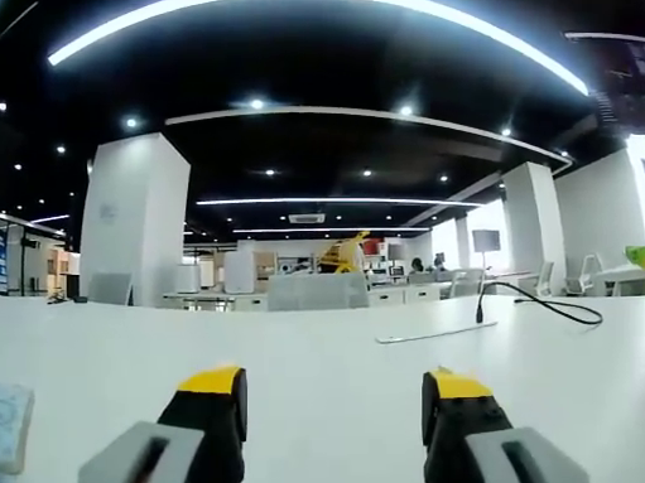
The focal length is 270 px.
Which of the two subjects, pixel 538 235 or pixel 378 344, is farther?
pixel 538 235

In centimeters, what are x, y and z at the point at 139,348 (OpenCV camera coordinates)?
(-34.8, 20.1, 38.7)

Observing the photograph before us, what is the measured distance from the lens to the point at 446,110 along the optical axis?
2781 mm

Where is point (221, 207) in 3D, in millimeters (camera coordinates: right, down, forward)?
(-2185, -738, 5452)

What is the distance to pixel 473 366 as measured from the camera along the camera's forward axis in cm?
28.7

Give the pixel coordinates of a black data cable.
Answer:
(552, 304)

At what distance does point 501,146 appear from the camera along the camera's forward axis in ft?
10.963

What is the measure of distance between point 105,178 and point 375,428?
338.9cm

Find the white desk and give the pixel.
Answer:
(322, 337)

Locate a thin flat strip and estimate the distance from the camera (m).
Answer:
[444, 333], 0.492 m

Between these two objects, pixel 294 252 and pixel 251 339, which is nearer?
pixel 251 339

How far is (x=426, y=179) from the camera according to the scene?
483.7cm

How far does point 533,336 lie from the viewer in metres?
0.344

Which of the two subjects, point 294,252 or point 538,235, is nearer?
point 538,235

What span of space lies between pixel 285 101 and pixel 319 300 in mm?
2506

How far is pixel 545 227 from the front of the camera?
3122 mm

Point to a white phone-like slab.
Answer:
(0,425)

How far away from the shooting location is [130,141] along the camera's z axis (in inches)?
91.94

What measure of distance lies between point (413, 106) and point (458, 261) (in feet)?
14.846

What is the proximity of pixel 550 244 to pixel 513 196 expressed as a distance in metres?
1.115

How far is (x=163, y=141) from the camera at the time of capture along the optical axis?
253.0cm
